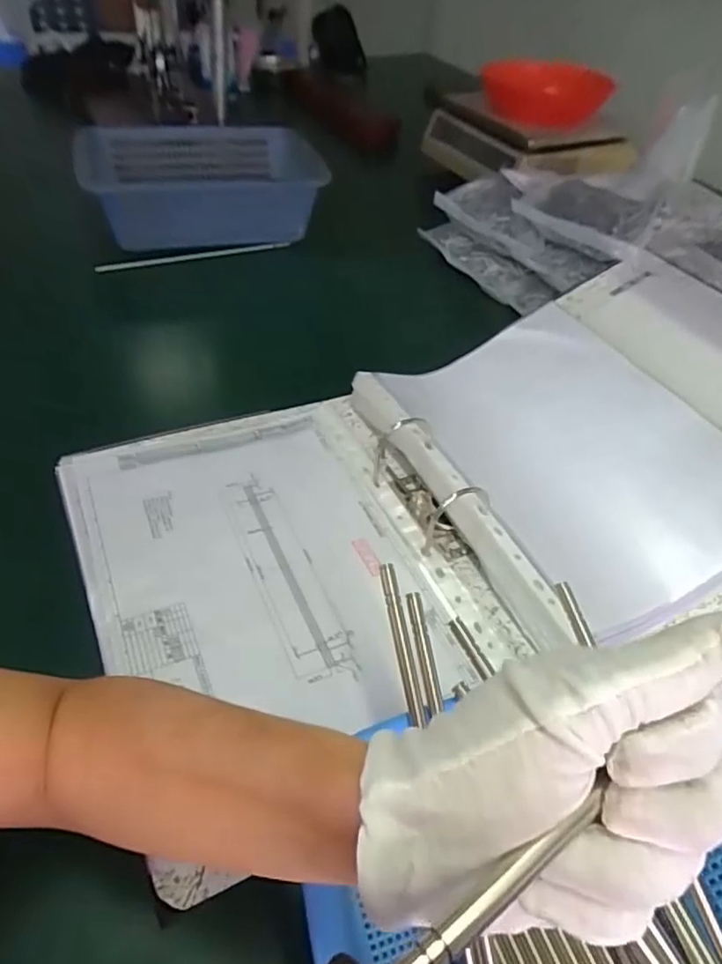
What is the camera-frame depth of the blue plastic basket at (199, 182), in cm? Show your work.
Edges: (78, 184), (330, 180)
True size across the line of sight ≈ 33.4 cm
Apparent size = √((330 - 78)² + (184 - 180)²) = 252 px
Focal length ≈ 600 px
Depth = focal length · true size / apparent size = 600 · 33.4 / 252 = 79.5 cm
